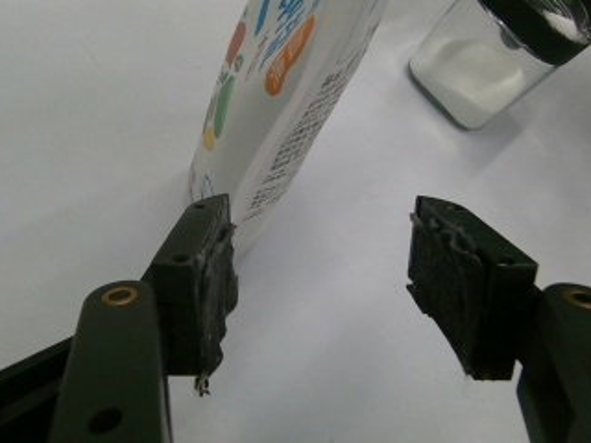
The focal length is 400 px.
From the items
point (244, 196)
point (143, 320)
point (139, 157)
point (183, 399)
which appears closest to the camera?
point (143, 320)

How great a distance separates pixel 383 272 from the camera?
0.674 ft

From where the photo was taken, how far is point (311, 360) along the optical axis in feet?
0.563

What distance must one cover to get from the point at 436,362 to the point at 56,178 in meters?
0.191

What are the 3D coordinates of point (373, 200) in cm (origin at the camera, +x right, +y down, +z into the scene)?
(4.3, -1.2, 22.4)

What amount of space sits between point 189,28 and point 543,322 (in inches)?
9.08

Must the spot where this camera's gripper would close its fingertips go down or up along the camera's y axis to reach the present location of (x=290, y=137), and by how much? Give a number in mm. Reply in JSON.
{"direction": "up", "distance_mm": 31}

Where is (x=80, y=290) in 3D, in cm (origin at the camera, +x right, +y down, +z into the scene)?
(-8.2, 2.6, 14.9)

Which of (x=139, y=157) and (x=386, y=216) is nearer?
(x=139, y=157)

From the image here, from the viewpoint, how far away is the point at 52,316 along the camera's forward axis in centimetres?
14.2

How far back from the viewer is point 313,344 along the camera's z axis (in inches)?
6.89

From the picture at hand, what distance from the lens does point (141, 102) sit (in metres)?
0.196

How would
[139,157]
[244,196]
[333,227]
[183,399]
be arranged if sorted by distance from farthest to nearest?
[333,227], [139,157], [183,399], [244,196]

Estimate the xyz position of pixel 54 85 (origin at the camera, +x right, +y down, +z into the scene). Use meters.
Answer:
(-0.112, -0.063, 0.182)

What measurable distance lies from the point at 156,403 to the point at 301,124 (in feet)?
0.266

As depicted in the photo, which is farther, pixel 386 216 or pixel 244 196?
pixel 386 216

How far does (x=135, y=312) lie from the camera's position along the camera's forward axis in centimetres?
6.4

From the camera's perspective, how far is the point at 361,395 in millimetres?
173

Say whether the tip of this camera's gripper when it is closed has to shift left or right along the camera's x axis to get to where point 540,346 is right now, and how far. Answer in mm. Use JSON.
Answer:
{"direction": "right", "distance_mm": 37}

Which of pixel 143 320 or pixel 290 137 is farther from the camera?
pixel 290 137

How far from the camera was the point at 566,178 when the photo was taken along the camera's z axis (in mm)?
306

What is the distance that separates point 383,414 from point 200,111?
0.169 m

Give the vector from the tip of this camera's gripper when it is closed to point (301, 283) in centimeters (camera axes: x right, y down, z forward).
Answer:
(-0.3, 2.1, 7.2)

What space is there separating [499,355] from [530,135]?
0.289m

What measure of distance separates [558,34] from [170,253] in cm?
23.9

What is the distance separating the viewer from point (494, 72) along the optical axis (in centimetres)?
24.9

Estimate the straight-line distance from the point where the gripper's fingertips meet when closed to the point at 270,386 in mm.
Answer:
77
